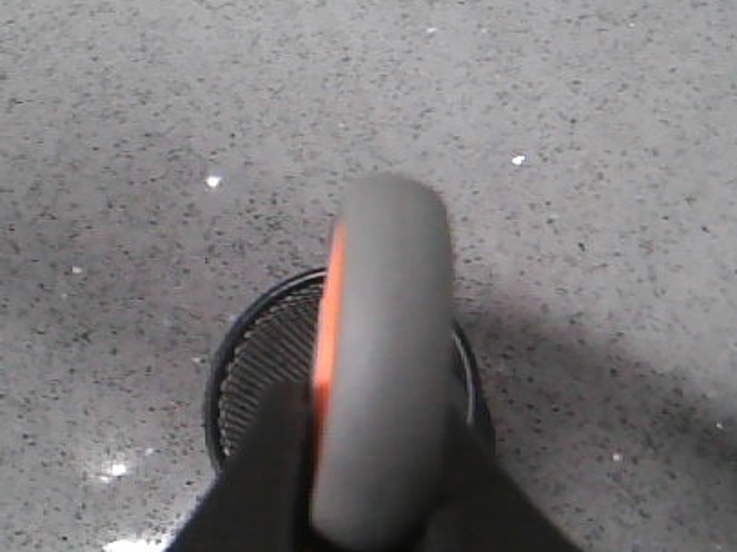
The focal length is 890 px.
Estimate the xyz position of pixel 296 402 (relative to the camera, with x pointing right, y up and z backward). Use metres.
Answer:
(-0.008, -0.015, -0.107)

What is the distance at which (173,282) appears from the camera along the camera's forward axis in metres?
0.416

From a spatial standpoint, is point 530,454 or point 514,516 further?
point 530,454

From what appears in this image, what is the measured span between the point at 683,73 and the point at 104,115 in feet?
0.935

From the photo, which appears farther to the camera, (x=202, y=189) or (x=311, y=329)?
(x=202, y=189)

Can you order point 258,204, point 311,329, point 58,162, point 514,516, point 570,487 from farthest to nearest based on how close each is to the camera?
1. point 58,162
2. point 258,204
3. point 570,487
4. point 311,329
5. point 514,516

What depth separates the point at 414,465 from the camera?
8.0 centimetres

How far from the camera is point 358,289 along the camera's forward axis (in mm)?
81

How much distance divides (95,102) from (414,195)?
40.9 centimetres

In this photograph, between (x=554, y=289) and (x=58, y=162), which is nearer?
(x=554, y=289)

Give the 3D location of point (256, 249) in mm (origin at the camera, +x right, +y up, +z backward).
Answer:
(-52, 12, -413)

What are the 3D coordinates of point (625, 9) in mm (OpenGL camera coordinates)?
(121, 126, -415)

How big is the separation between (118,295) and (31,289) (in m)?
0.046

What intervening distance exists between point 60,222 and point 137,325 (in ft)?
0.239

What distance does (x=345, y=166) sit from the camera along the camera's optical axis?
41.8 centimetres

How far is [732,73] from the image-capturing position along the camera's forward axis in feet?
1.291

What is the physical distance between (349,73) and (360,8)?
0.039 m

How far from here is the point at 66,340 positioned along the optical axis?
418 mm

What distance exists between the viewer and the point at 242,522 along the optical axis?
8.2 cm

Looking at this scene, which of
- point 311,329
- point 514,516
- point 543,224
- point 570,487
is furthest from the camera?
point 543,224

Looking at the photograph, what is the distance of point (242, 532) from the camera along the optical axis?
80 millimetres

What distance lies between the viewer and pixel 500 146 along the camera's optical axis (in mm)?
405

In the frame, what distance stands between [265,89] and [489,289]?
154mm
